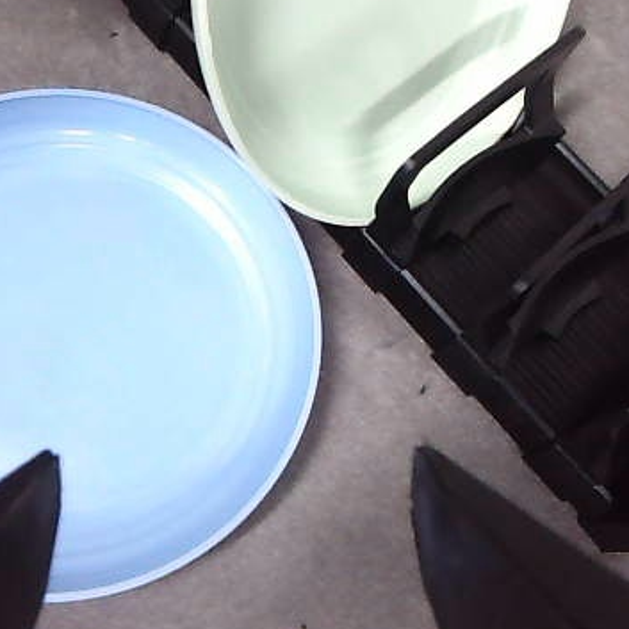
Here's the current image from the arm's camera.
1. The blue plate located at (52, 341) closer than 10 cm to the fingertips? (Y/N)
N
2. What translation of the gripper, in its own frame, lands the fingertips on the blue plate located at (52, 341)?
7.4 cm left, 6.7 cm down and 18.9 cm forward
